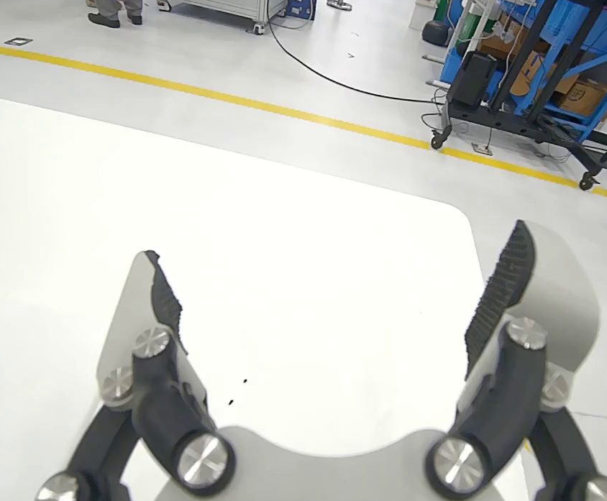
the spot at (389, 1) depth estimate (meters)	4.375
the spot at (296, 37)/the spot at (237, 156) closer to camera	spot at (237, 156)
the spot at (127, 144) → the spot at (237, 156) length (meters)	0.131
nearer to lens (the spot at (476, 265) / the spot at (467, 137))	spot at (476, 265)
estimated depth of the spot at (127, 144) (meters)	0.408
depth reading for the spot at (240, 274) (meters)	0.315
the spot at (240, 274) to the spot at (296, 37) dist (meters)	3.181
